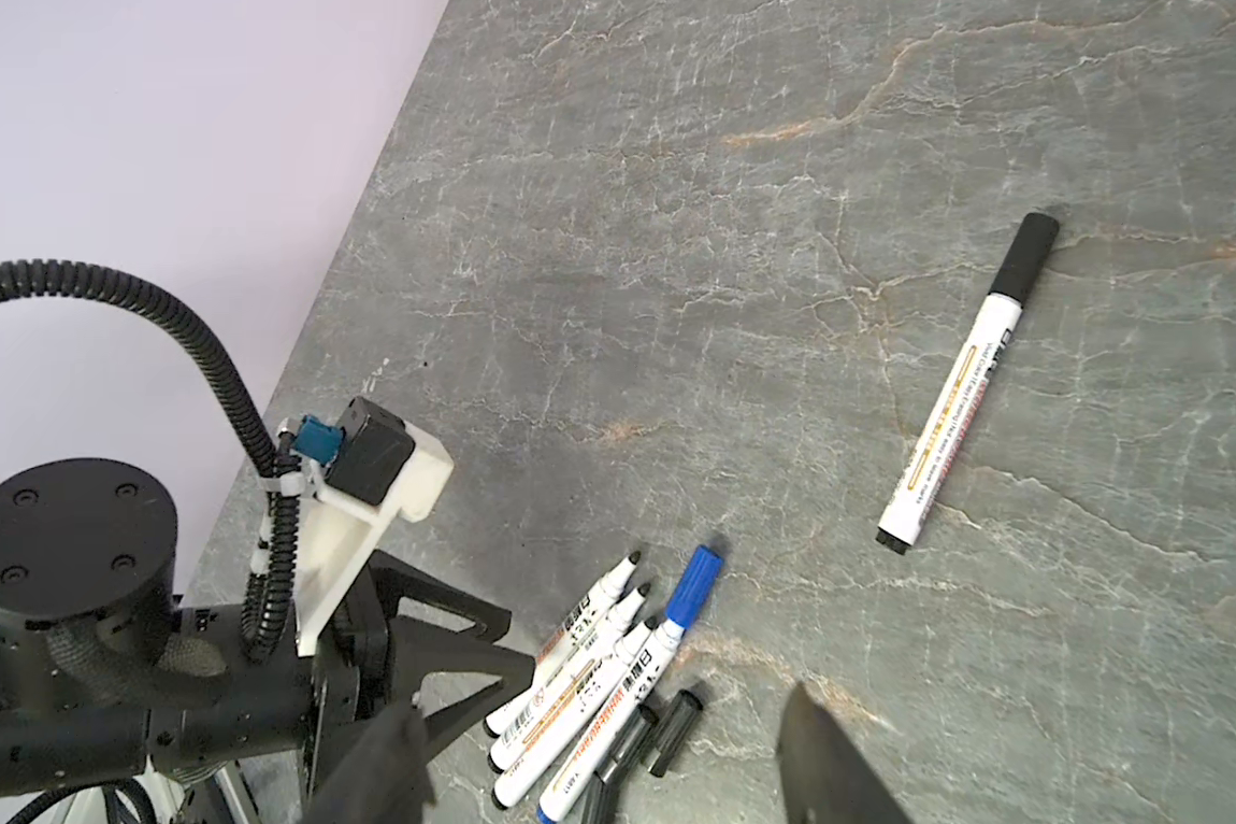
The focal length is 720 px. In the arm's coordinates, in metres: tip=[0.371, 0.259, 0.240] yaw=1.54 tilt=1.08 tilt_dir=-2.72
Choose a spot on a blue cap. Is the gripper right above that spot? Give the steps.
Blue cap: at (701, 573)
Where the gripper would land: (1001, 717)
Offset right in the picture ≈ -0.112 m
Offset up in the picture ≈ 0.056 m
Picture right, in the arm's axes = (cos(yaw), sin(yaw)) = (cos(1.54), sin(1.54)) = (0.031, 1.000)
Picture up, in the arm's axes = (-sin(yaw), cos(yaw)) = (-1.000, 0.031)
Move = offset right · picture right + offset up · picture up = -0.112 · (0.031, 1.000) + 0.056 · (-1.000, 0.031) = (-0.059, -0.110) m
Goal = tip + move = (0.371, 0.259) + (-0.059, -0.110) = (0.312, 0.149) m
Length of the move = √((-0.059)² + (-0.110)²) = 0.125 m
Lined up (within 0.02 m)? 0.125 ≥ 0.02, so no
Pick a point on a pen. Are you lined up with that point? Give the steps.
Pen: at (988, 340)
Where the gripper would land: (1001, 717)
Offset right in the picture ≈ 0.026 m
Offset up in the picture ≈ 0.124 m
Picture right, in the arm's axes = (cos(yaw), sin(yaw)) = (cos(1.54), sin(1.54)) = (0.031, 1.000)
Picture up, in the arm's axes = (-sin(yaw), cos(yaw)) = (-1.000, 0.031)
Move = offset right · picture right + offset up · picture up = 0.026 · (0.031, 1.000) + 0.124 · (-1.000, 0.031) = (-0.123, 0.030) m
Goal = tip + move = (0.371, 0.259) + (-0.123, 0.030) = (0.248, 0.289) m
Length of the move = √((-0.123)² + 0.030²) = 0.127 m
Lined up (within 0.02 m)? 0.127 ≥ 0.02, so no
